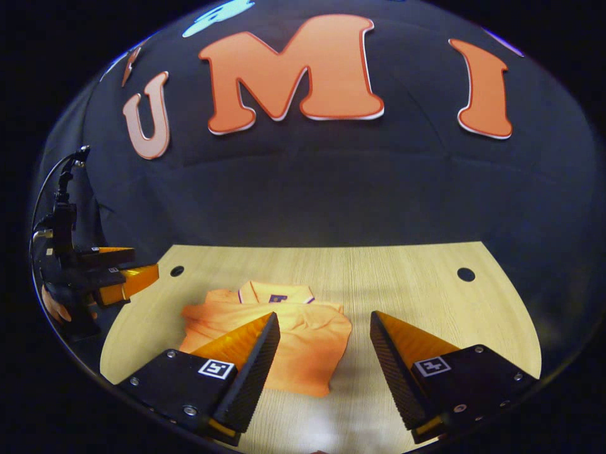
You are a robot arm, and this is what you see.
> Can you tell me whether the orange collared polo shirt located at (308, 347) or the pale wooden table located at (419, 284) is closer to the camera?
The orange collared polo shirt.
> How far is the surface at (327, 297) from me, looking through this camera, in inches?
Approximately 15.8 in.
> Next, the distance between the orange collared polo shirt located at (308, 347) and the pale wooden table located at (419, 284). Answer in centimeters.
Approximately 28.6 cm.
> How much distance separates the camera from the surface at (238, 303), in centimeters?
Approximately 39.8 cm.
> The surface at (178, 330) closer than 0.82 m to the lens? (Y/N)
Y.
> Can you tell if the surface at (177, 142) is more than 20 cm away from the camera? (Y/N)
Y.
